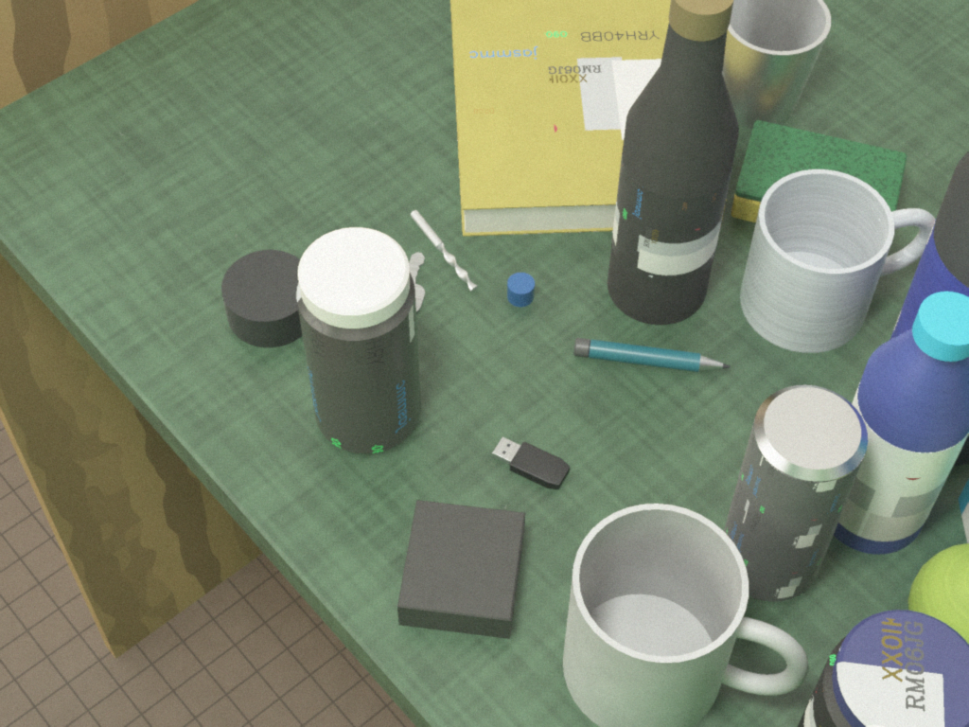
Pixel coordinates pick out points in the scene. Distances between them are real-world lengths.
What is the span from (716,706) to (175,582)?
41.24 inches

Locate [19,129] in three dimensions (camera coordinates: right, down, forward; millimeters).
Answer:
(-300, -151, 1012)

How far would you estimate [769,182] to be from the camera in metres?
0.956

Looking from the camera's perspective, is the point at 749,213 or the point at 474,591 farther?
the point at 749,213

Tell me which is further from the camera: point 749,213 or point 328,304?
point 749,213

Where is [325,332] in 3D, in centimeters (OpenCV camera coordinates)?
(-7.9, -1.5, 78.1)

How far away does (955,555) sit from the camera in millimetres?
781

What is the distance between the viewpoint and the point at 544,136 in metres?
0.976

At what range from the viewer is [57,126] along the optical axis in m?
1.014

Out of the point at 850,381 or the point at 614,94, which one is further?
the point at 614,94

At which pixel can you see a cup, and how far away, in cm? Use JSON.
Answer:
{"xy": [769, 72], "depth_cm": 96.3}

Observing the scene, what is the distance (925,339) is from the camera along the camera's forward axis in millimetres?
712

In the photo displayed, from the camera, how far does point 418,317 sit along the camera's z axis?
929 mm

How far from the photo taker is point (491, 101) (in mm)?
993

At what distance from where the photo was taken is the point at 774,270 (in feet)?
2.868

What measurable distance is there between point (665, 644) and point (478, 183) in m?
0.309

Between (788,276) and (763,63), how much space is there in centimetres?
16.1

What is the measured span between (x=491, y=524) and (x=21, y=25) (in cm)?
51.4

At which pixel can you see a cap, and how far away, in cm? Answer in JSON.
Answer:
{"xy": [520, 290], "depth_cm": 92.5}
